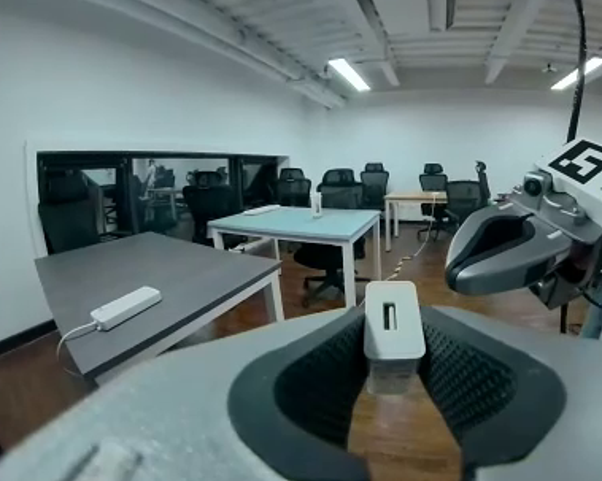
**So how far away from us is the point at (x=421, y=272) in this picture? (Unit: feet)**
7.1 feet

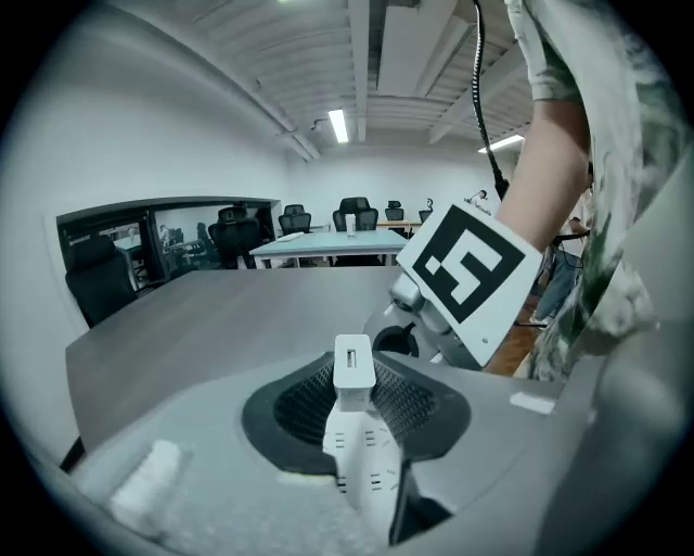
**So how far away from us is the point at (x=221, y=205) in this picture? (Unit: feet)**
5.7 feet

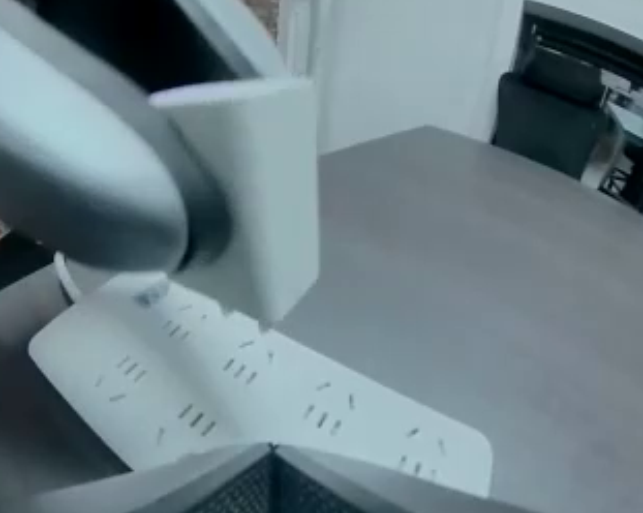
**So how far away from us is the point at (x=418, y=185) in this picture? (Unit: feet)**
1.4 feet

